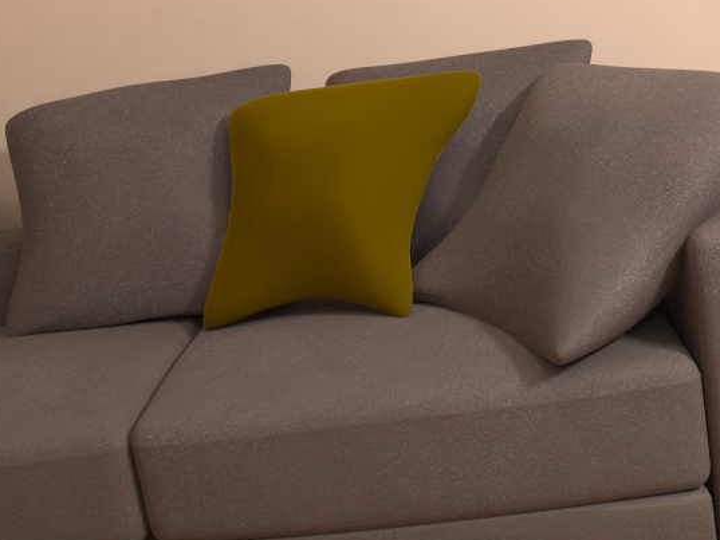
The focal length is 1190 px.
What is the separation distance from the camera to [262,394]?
221cm

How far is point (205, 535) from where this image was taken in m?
2.20

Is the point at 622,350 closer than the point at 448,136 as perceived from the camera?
Yes

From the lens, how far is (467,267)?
2.41m

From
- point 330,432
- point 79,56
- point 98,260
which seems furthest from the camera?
point 79,56

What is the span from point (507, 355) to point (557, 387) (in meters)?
0.14

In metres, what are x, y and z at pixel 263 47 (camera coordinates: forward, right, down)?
(3.41, -0.28, -0.64)

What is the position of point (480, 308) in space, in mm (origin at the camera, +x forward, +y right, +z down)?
(2366, 236, 76)

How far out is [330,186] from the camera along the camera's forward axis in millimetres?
2509

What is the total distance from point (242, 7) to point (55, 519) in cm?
171

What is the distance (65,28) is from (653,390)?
2.13 metres

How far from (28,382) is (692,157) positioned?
1389 mm

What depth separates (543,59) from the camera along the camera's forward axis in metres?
2.70

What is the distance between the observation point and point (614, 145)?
2177 mm

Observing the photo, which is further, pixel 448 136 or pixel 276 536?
pixel 448 136

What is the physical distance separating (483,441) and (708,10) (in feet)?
5.69

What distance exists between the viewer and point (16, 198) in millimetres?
3570

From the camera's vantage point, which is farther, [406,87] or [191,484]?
[406,87]

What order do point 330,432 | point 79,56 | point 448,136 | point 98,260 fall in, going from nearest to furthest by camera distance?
point 330,432, point 448,136, point 98,260, point 79,56

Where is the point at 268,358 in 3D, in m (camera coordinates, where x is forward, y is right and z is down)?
(2.39, -0.18, 0.18)

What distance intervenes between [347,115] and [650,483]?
1.01 m

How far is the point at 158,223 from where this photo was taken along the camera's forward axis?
9.18 ft

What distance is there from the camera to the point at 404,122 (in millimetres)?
2536
